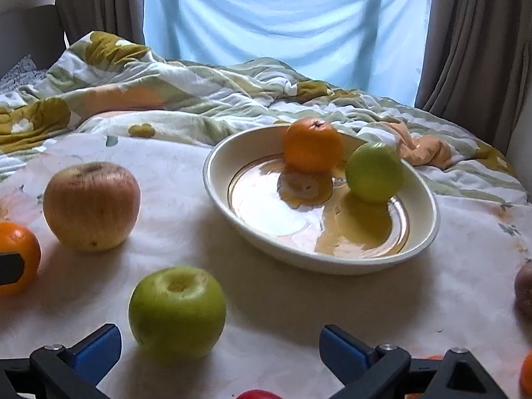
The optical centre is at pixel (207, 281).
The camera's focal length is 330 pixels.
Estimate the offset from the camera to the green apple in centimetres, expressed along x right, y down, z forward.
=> (-1.9, 2.9, 15.1)
